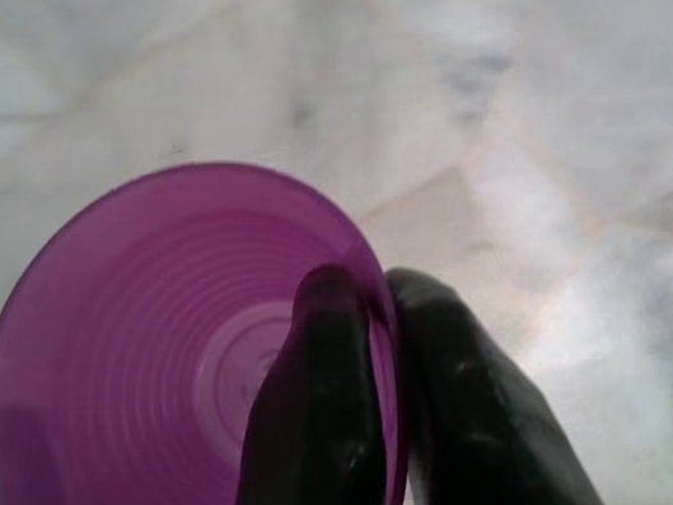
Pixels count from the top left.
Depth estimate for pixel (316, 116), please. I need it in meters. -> Depth: 0.664 m.
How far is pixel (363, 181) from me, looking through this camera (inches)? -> Roughly 25.4 in from the viewpoint.
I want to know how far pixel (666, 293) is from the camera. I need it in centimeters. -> It's 64.4 cm away.
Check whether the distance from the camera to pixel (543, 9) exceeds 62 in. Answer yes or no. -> no
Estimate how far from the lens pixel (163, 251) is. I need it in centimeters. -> It's about 12.8 cm away.
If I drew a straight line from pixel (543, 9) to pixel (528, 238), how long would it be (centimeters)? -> Close to 34.5 cm.
